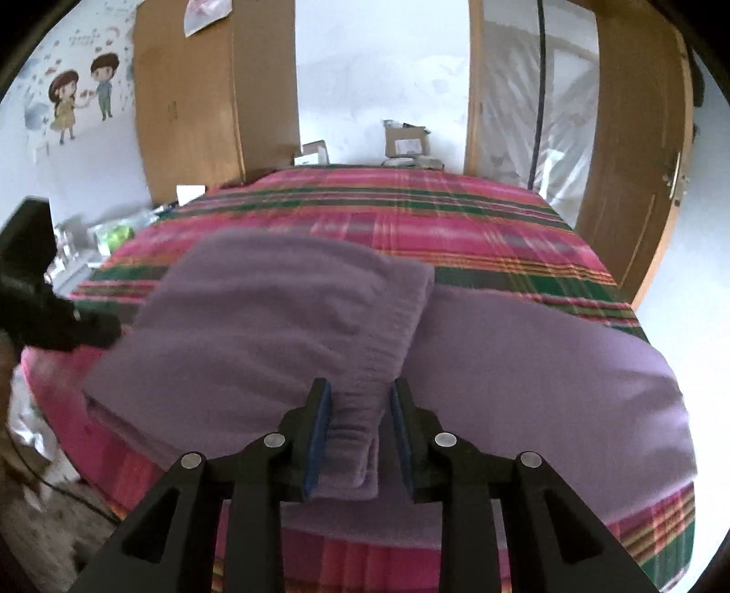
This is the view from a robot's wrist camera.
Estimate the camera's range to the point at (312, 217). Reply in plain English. About 14.5 in from the camera.
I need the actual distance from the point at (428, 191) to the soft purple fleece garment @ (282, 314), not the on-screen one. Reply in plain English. My estimate is 16.1 in.
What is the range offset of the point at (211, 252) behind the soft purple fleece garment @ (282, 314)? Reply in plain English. The point at (211, 252) is 2.0 in farther back.
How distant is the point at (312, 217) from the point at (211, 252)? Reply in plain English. That's roughly 7.3 in.
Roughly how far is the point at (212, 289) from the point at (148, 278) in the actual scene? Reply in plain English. I'd say 7.4 in.
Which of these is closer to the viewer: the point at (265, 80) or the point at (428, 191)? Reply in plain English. The closer one is the point at (428, 191).
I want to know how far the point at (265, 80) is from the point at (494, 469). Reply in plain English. Estimated: 61.1 in.
